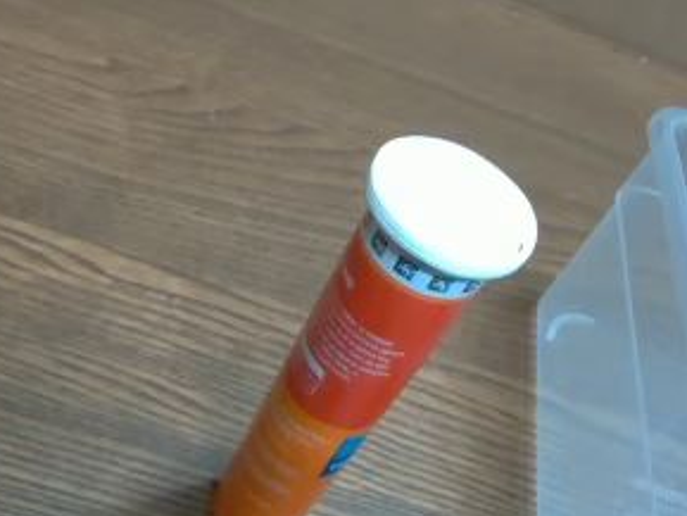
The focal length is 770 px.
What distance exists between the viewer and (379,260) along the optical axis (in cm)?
14.4

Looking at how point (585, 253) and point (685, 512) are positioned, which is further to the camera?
point (585, 253)

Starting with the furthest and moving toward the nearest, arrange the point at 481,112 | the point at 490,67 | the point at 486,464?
1. the point at 490,67
2. the point at 481,112
3. the point at 486,464

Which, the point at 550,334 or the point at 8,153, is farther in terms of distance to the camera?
the point at 550,334

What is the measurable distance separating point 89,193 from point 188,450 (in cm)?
11.8

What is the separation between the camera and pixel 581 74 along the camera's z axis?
0.55 meters

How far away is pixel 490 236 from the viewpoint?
14.2cm

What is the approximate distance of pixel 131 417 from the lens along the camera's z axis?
9.51 inches

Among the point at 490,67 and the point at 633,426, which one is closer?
the point at 633,426

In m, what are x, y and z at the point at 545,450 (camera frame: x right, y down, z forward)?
(0.075, 0.073, 0.294)

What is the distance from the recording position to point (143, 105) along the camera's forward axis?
0.35 metres

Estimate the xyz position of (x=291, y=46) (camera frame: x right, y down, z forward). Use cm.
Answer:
(-3.0, -11.7, 43.6)

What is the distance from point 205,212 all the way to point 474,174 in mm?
185

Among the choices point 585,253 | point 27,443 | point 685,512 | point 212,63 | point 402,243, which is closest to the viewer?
point 402,243

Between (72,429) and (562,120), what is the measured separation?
1.200 ft

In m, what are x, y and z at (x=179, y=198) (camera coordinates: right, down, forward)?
(-0.069, -0.024, 0.319)

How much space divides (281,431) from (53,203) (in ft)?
0.52

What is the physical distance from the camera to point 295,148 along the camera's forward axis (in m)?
0.37

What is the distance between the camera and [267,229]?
326mm

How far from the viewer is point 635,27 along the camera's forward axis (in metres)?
0.61

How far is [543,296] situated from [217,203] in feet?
0.50

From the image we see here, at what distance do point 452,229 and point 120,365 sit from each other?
0.15 m

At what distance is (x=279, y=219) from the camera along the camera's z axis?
0.33 m
